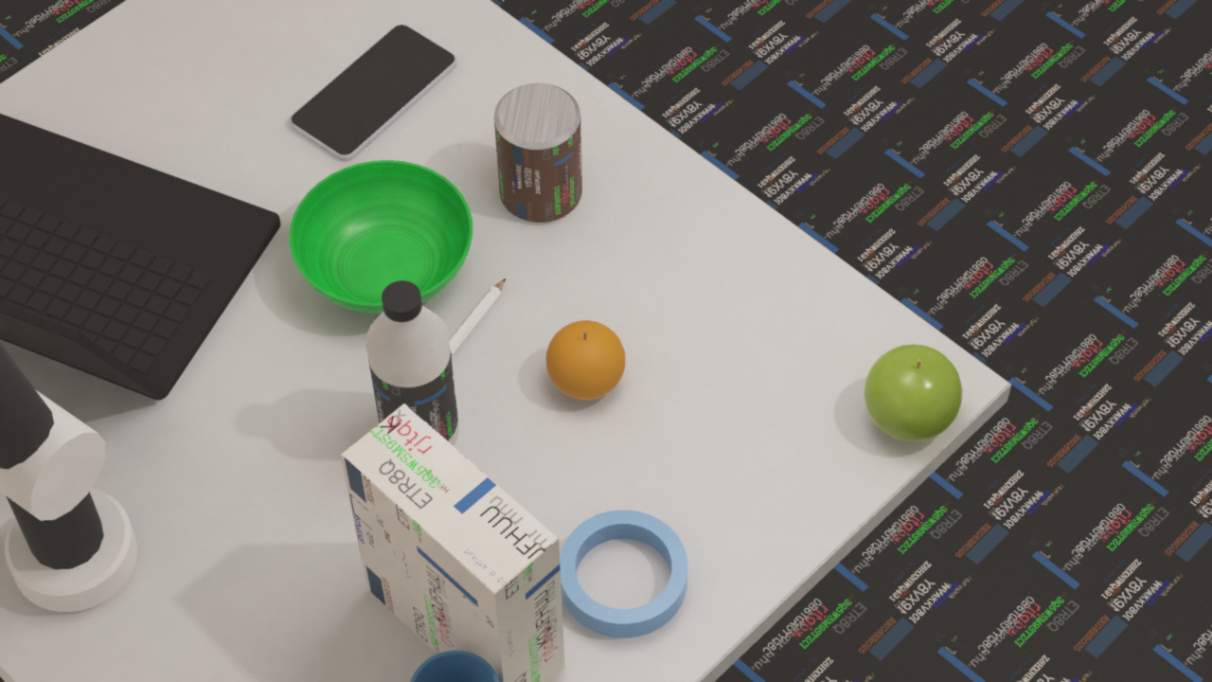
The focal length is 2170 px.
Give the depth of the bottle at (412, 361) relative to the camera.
1.67 meters

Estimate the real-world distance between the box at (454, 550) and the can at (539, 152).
0.45 meters

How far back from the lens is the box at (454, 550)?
1.50 meters

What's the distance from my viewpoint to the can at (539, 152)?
1.84 meters

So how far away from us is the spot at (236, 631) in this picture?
1.69 meters

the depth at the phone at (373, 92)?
2.00 meters

